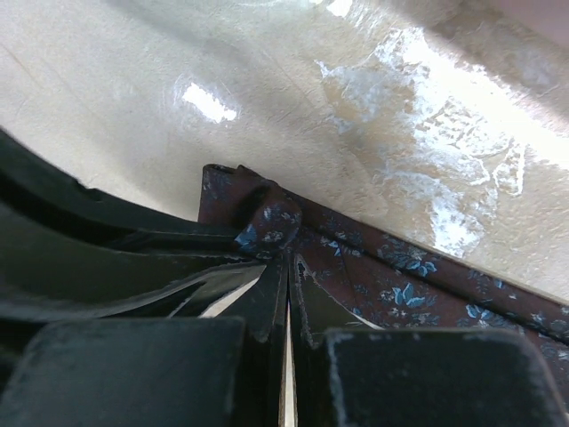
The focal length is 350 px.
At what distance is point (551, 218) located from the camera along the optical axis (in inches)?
5.93

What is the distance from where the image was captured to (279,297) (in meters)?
0.10

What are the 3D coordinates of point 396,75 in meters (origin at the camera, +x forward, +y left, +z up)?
(0.148, -0.045, 0.061)

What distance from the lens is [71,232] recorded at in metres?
0.08

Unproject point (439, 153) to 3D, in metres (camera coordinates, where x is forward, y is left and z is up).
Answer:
(0.154, -0.065, 0.029)

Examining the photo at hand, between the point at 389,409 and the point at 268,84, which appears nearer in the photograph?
the point at 389,409

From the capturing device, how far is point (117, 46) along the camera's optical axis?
0.18 meters

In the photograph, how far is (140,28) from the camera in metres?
0.17

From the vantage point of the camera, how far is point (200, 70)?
169mm

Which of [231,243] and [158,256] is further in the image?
[231,243]

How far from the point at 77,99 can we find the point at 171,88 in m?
0.06

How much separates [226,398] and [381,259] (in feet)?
0.48

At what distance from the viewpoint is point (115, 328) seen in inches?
1.34

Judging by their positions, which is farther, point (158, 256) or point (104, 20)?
point (104, 20)

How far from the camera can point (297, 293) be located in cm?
10.1

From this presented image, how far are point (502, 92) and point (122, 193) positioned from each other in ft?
0.66
